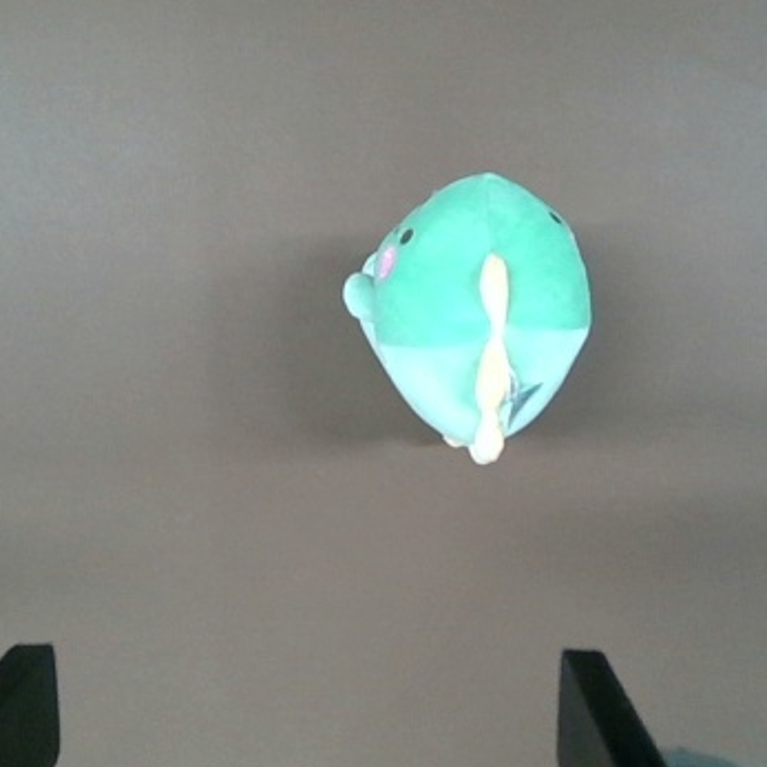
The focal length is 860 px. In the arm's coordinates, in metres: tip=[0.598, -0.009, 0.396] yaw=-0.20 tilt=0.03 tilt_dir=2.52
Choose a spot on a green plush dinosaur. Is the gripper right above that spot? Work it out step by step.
Green plush dinosaur: at (471, 306)
Spot straight below the gripper: (367, 388)
Offset right in the image: about 0.051 m
Offset up in the image: about 0.061 m
Image right, in the arm's axes = (cos(yaw), sin(yaw)) = (cos(-0.20), sin(-0.20)) = (0.980, -0.199)
Image up, in the arm's axes = (-sin(yaw), cos(yaw)) = (0.199, 0.980)
Move = offset right * image right + offset up * image up = 0.051 * (0.980, -0.199) + 0.061 * (0.199, 0.980) = (0.062, 0.050) m
Goal = tip + move = (0.598, -0.009) + (0.062, 0.050) = (0.660, 0.041) m
Length of the move = sqrt(0.062^2 + 0.050^2) = 0.080 m
Lined up (within 0.02 m)? 0.080 >= 0.02, so no
